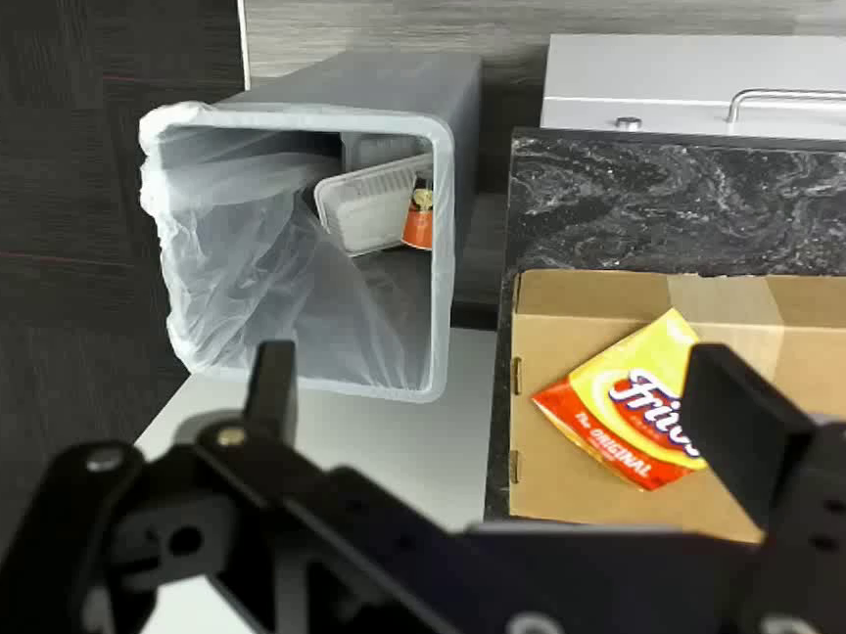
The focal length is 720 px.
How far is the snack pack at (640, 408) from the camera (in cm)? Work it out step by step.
True size ~ 11.4 cm
Edges: (604, 351), (682, 476)
Apparent size = sqrt((682 - 604)**2 + (476 - 351)**2) = 147 px
Distance from the camera = focal length * true size / apparent size = 720 * 11.4 / 147 = 55.8 cm
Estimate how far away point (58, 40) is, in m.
1.674
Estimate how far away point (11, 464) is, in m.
2.489
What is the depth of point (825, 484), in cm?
9.7
